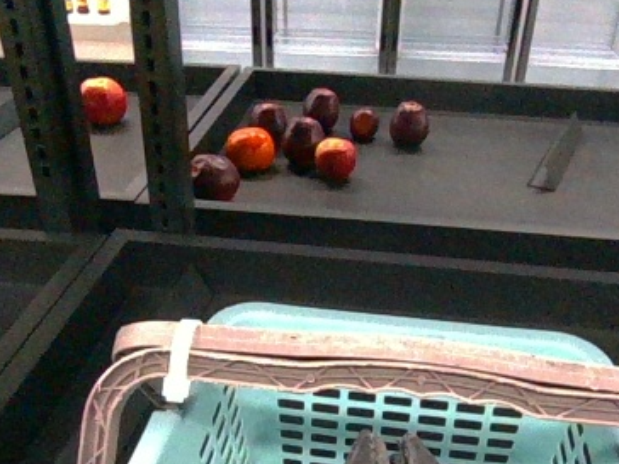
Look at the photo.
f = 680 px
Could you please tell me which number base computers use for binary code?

Base 2.

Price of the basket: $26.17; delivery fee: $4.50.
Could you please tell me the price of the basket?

The basket costs $26.17.

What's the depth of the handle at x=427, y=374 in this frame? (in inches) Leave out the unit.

10.6

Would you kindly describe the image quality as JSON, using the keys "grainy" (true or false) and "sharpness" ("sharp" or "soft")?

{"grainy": true, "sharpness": "soft"}

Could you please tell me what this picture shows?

It shows a few red, orange and dark purplish fruits on a mostly empty dark shelf, with a light teal plastic basket with a brownish-pink handle in front.

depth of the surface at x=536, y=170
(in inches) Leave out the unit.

49.5

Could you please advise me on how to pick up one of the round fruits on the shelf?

Grip it gently around its sides and lift it slowly so that it doesn't bruise or roll away.

